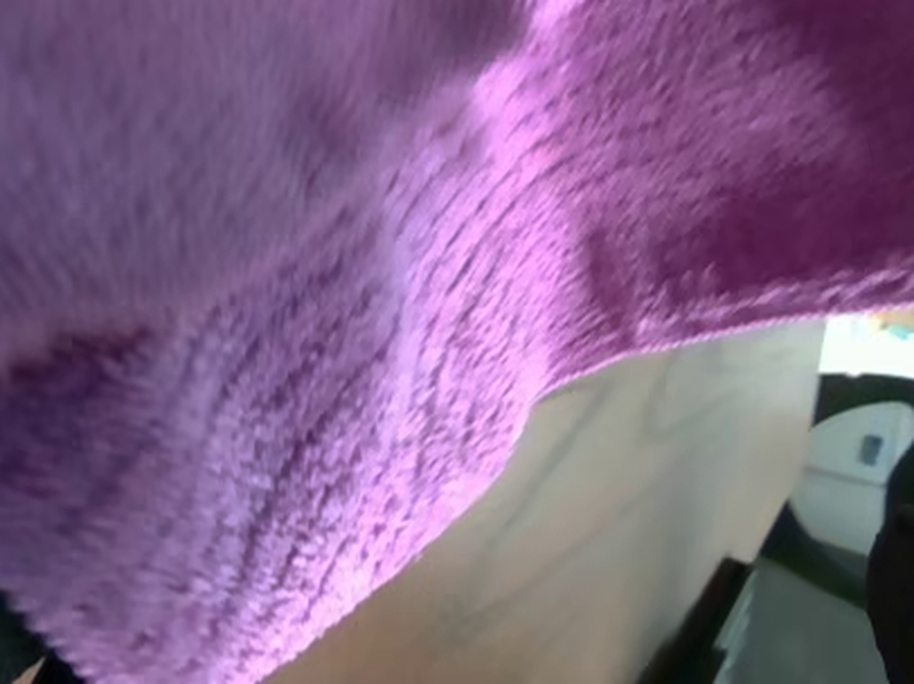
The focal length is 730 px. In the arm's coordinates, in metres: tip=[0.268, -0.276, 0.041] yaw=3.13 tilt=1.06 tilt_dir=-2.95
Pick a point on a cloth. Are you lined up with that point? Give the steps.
Cloth: at (156, 298)
Spot straight below the gripper: (311, 469)
Error right in the picture ≈ -0.018 m
Error up in the picture ≈ 0.031 m
Picture right, in the arm's axes = (cos(yaw), sin(yaw)) = (cos(3.13), sin(3.13)) = (-1.000, 0.012)
Picture up, in the arm's axes = (-sin(yaw), cos(yaw)) = (-0.012, -1.000)
Move = error right × picture right + error up × picture up = -0.018 × (-1.000, 0.012) + 0.031 × (-0.012, -1.000) = (0.018, -0.031) m
Target = tip + move = (0.268, -0.276) + (0.018, -0.031) = (0.286, -0.307) m
Distance to move = √(0.018² + (-0.031)²) = 0.036 m
Lined up (within 0.02 m)? 0.036 ≥ 0.02, so no
